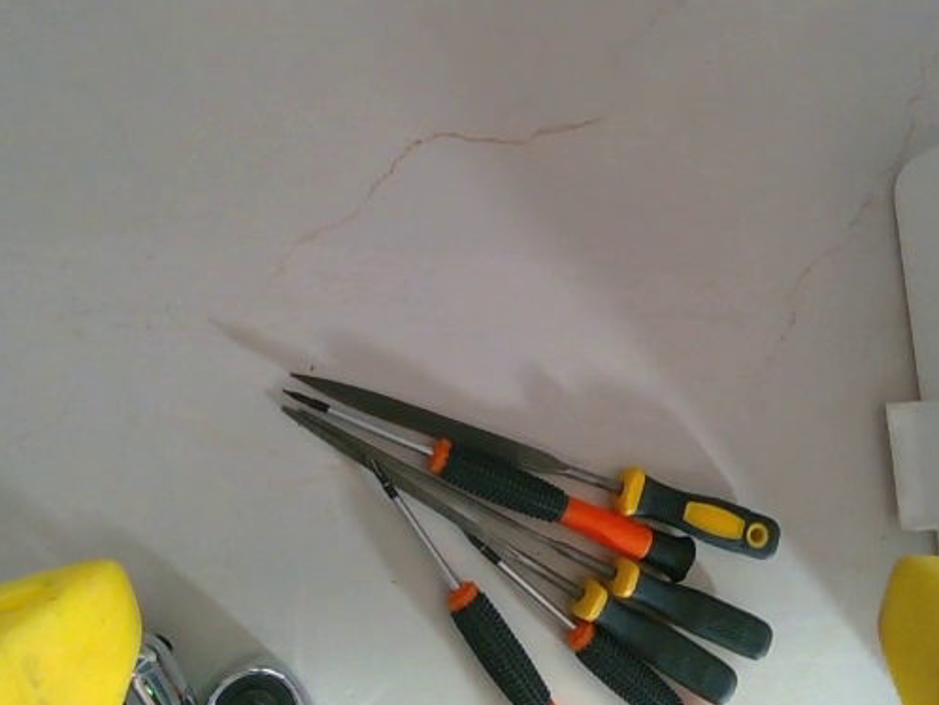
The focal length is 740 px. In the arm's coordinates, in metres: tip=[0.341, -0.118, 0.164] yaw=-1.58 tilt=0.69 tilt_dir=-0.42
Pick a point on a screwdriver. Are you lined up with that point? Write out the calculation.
Screwdriver: pixel (487, 475)
Spot straight below the gripper: (362, 513)
Error right in the picture: about 0.037 m
Error up in the picture: about 0.011 m
Picture right, in the arm's axes = (cos(yaw), sin(yaw)) = (cos(-1.58), sin(-1.58)) = (-0.009, -1.000)
Picture up, in the arm's axes = (-sin(yaw), cos(yaw)) = (1.000, -0.009)
Move = error right * picture right + error up * picture up = 0.037 * (-0.009, -1.000) + 0.011 * (1.000, -0.009) = (0.011, -0.037) m
Target = tip + move = (0.341, -0.118) + (0.011, -0.037) = (0.352, -0.155) m
Length of the move = sqrt(0.011^2 + (-0.037)^2) = 0.039 m
Lined up (within 0.02 m)? 0.039 >= 0.02, so no
